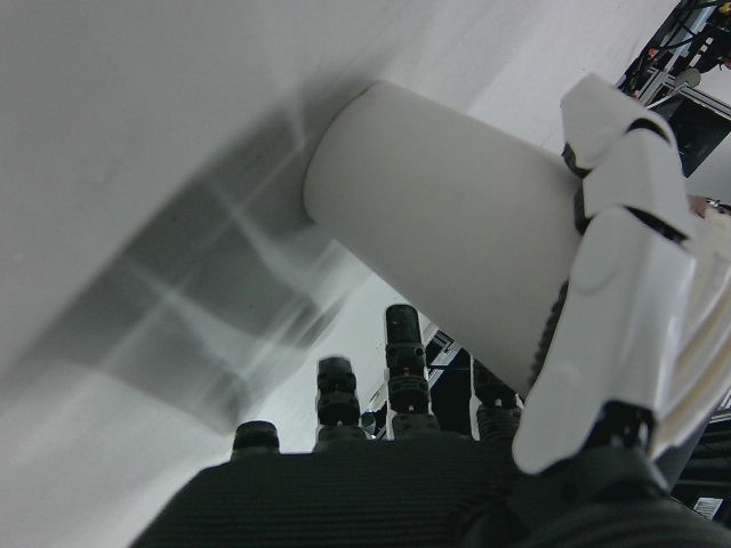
Q1. Give the 3D distance separating the spot at pixel x=636, y=174 and the spot at pixel x=31, y=182.
A1. approximately 10.1 cm

Q2. Give the 3D distance separating the spot at pixel x=577, y=37 and the spot at pixel x=200, y=300.
A2. approximately 31.0 cm

Q3. Give the 3D distance separating the spot at pixel x=255, y=337 and the spot at pixel x=272, y=476.
A3. approximately 12.3 cm

